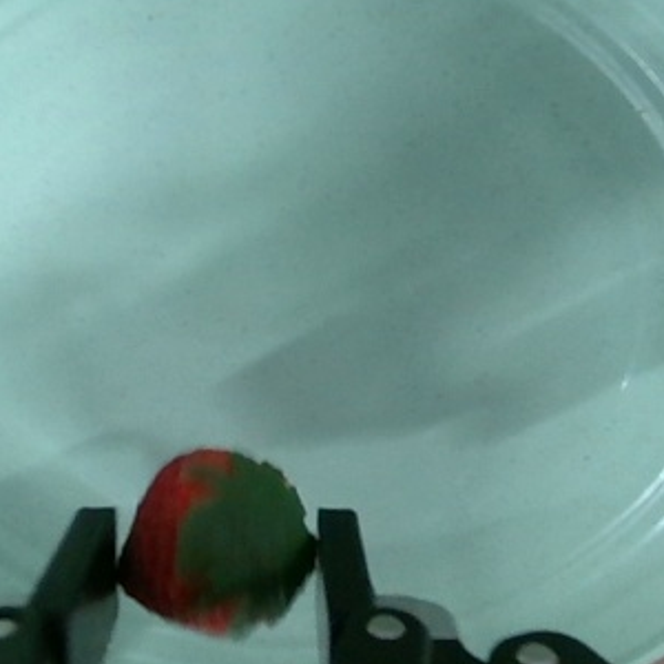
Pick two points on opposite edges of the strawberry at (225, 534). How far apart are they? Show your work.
Actual span ≈ 2.9 cm
Opposite edges: (191, 627), (253, 461)
Apparent span = √((253 - 191)² + (627 - 461)²) = 177 px
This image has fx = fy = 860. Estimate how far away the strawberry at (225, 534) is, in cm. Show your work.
Distance = focal length · actual span / apparent span = 860 · 2.9 / 177 = 14.1 cm
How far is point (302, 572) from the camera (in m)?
0.151
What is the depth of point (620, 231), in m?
0.148
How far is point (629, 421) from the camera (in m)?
0.166
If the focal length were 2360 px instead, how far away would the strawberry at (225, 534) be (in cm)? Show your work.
Distance = focal length · actual span / apparent span = 2360 · 2.9 / 177 = 38.7 cm
